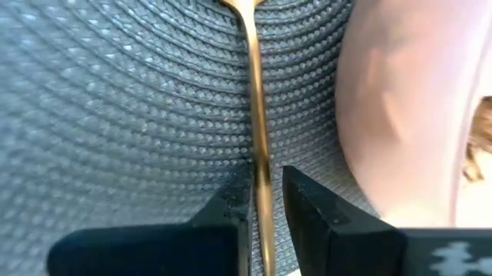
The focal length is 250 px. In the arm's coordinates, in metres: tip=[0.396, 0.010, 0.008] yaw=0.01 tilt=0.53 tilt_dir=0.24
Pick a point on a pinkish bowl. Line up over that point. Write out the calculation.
Pinkish bowl: pixel (416, 115)
Where the gripper would land: (265, 178)
Offset right in the image ≈ 0.033 m
Offset up in the image ≈ 0.032 m
Image right, in the arm's axes = (cos(yaw), sin(yaw)) = (cos(0.01), sin(0.01)) = (1.000, 0.010)
Image up, in the arm's axes = (-sin(yaw), cos(yaw)) = (-0.010, 1.000)
Move = offset right · image right + offset up · image up = 0.033 · (1.000, 0.010) + 0.032 · (-0.010, 1.000) = (0.033, 0.032) m
Target = tip + move = (0.396, 0.010) + (0.033, 0.032) = (0.429, 0.042) m
Length of the move = √(0.033² + 0.032²) = 0.046 m
Lined up before moving (within 0.02 m)? 0.046 ≥ 0.02, so no
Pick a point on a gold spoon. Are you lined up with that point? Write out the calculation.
Gold spoon: pixel (256, 115)
Where the gripper would land: (265, 178)
Offset right in the image ≈ -0.004 m
Offset up in the image ≈ 0.029 m
Image right, in the arm's axes = (cos(yaw), sin(yaw)) = (cos(0.01), sin(0.01)) = (1.000, 0.010)
Image up, in the arm's axes = (-sin(yaw), cos(yaw)) = (-0.010, 1.000)
Move = offset right · image right + offset up · image up = -0.004 · (1.000, 0.010) + 0.029 · (-0.010, 1.000) = (-0.004, 0.029) m
Target = tip + move = (0.396, 0.010) + (-0.004, 0.029) = (0.392, 0.039) m
Length of the move = √((-0.004)² + 0.029²) = 0.029 m
Lined up (within 0.02 m)? 0.029 ≥ 0.02, so no
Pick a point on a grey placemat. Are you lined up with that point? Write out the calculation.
Grey placemat: pixel (115, 115)
Where the gripper would land: (265, 178)
Offset right in the image ≈ -0.056 m
Offset up in the image ≈ 0.033 m
Image right, in the arm's axes = (cos(yaw), sin(yaw)) = (cos(0.01), sin(0.01)) = (1.000, 0.010)
Image up, in the arm's axes = (-sin(yaw), cos(yaw)) = (-0.010, 1.000)
Move = offset right · image right + offset up · image up = -0.056 · (1.000, 0.010) + 0.033 · (-0.010, 1.000) = (-0.056, 0.032) m
Target = tip + move = (0.396, 0.010) + (-0.056, 0.032) = (0.340, 0.042) m
Length of the move = √((-0.056)² + 0.032²) = 0.064 m
Lined up (within 0.02 m)? 0.064 ≥ 0.02, so no
